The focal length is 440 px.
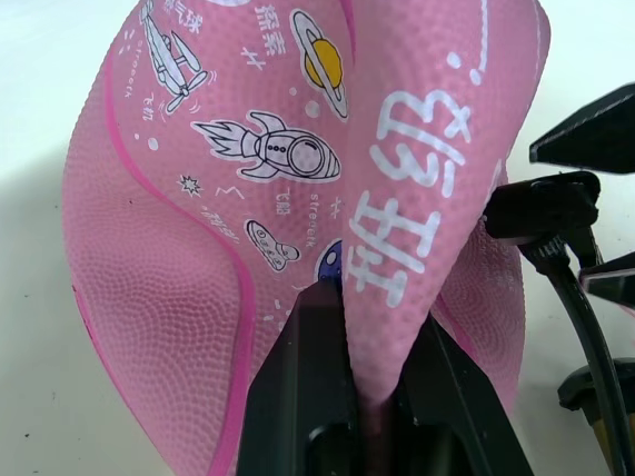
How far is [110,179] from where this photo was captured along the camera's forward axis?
0.131 m

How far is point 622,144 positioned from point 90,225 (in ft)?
0.537

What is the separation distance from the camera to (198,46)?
10.1cm

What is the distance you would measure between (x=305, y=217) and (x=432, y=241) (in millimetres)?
55

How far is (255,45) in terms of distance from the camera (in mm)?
95

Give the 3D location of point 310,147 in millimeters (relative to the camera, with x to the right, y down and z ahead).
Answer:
(-2, -21, 101)

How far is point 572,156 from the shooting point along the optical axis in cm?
13.5

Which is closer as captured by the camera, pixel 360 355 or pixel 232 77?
pixel 360 355

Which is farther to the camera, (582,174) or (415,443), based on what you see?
(582,174)

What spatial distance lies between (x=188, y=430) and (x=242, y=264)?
42 millimetres

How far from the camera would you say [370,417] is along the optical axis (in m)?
0.061

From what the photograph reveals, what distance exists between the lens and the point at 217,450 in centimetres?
9.4

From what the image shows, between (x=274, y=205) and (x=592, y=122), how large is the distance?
0.325ft

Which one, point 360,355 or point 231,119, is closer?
point 360,355

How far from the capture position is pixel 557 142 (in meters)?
0.135

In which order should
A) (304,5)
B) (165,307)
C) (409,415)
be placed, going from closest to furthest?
(409,415)
(304,5)
(165,307)

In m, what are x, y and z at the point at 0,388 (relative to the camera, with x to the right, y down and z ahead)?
(-0.124, 0.059, 0.165)

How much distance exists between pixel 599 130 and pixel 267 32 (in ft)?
0.335

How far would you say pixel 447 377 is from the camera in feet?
0.193

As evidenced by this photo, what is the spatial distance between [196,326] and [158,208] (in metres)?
0.038

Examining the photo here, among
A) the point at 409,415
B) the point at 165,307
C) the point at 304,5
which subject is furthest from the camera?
the point at 165,307

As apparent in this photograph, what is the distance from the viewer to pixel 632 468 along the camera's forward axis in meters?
0.141

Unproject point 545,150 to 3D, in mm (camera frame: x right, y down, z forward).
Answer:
(71, -27, 137)
